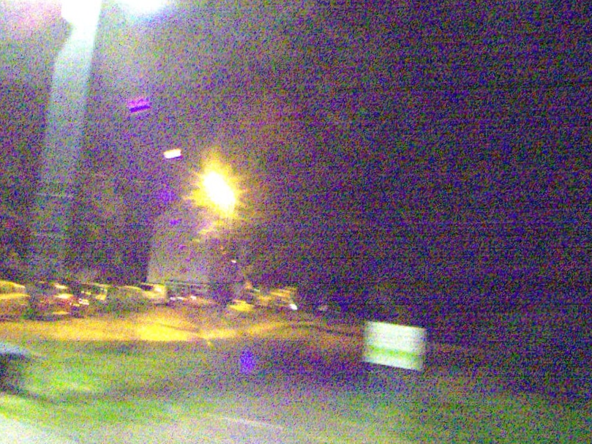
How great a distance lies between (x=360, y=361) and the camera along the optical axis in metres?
18.4

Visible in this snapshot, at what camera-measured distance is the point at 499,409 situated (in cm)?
1260

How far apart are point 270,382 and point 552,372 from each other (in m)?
5.12

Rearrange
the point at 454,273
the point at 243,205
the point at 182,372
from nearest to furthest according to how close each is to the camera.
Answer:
the point at 182,372 < the point at 454,273 < the point at 243,205

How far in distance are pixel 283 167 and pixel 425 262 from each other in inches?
610

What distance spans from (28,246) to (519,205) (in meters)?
36.2

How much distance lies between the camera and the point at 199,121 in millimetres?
3837

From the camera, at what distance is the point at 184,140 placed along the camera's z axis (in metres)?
3.75

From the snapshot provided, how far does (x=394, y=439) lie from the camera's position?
9.17 meters

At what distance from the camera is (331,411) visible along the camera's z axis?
37.3ft

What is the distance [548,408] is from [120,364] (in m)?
7.66

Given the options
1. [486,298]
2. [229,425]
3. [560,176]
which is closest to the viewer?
[229,425]

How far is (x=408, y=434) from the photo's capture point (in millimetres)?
9807

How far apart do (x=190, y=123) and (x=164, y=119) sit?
203 mm

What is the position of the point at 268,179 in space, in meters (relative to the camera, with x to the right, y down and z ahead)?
(-1.61, -2.24, 40.98)

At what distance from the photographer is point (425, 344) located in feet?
75.4

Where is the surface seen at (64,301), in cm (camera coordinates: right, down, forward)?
(-1006, 327, 3017)

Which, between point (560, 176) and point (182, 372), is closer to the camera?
point (182, 372)

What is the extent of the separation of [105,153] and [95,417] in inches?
2009

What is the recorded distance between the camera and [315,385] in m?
13.9

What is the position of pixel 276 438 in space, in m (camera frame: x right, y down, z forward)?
(-0.23, 2.54, 8.66)

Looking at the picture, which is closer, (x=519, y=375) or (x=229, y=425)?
(x=229, y=425)
